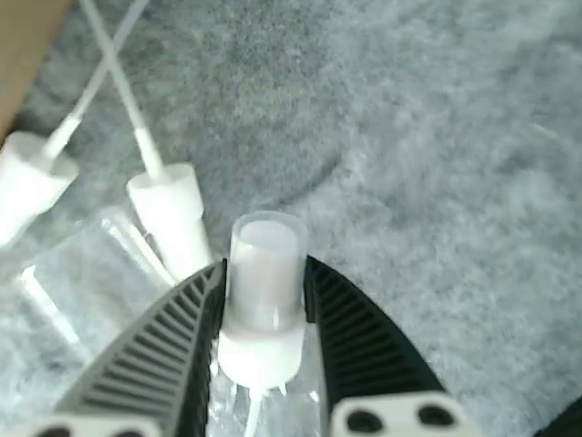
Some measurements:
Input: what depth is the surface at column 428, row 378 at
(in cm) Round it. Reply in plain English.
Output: The surface at column 428, row 378 is at a depth of 9 centimeters.
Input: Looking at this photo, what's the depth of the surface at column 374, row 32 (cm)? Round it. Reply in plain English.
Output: The estimated depth of the surface at column 374, row 32 from the camera is 15 centimeters.
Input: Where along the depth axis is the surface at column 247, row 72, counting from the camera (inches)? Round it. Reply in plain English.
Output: The surface at column 247, row 72 sits 6 inches from the camera.
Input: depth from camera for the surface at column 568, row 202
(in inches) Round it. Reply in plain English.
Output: Measured from the camera, the surface at column 568, row 202 is 7 inches away.
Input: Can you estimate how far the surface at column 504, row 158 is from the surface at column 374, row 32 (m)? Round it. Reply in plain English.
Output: The distance of the surface at column 374, row 32 from the surface at column 504, row 158 is about 0.07 meters.
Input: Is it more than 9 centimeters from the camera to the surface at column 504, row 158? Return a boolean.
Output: true
